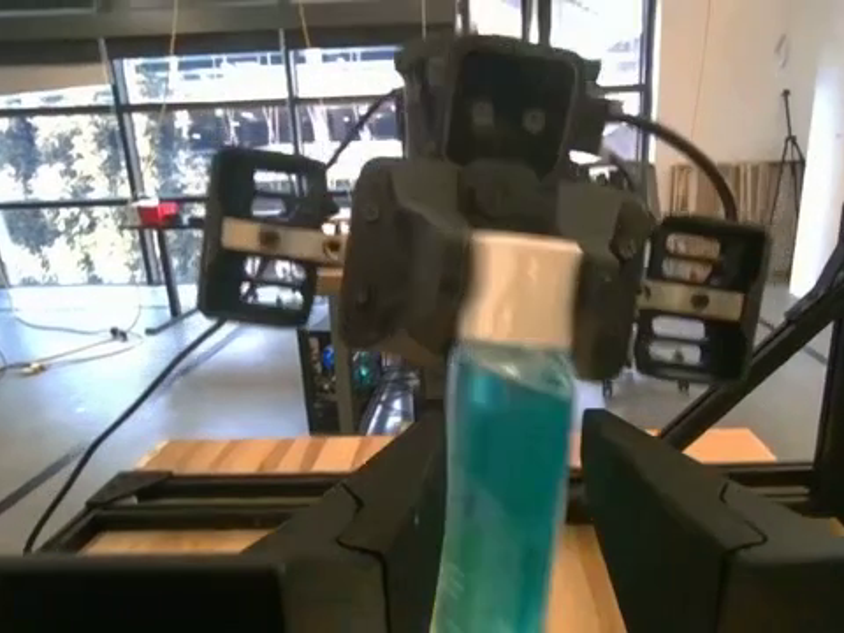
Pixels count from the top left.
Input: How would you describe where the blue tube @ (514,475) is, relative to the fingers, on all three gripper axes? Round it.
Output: Seen from the gripper's frame, the fingertips reach the blue tube @ (514,475) by moving 0 centimeters left, 0 centimeters down and 1 centimeter back.
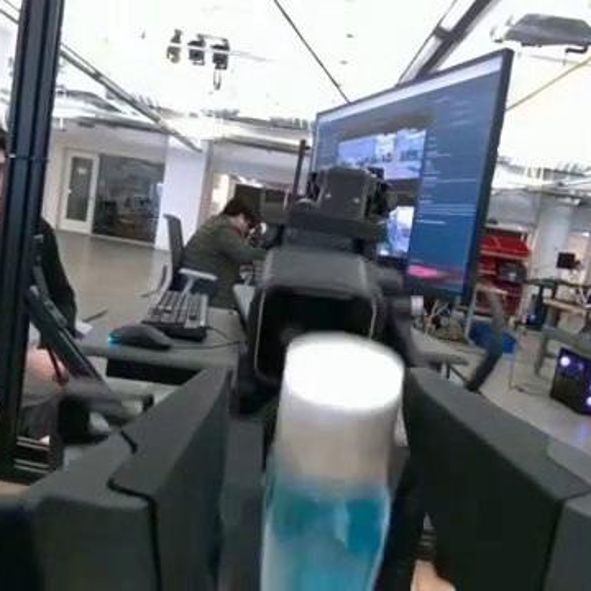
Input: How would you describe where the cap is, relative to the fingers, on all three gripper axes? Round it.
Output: Seen from the gripper's frame, the fingertips reach the cap by moving 0 centimeters right, 1 centimeter up and 1 centimeter back.
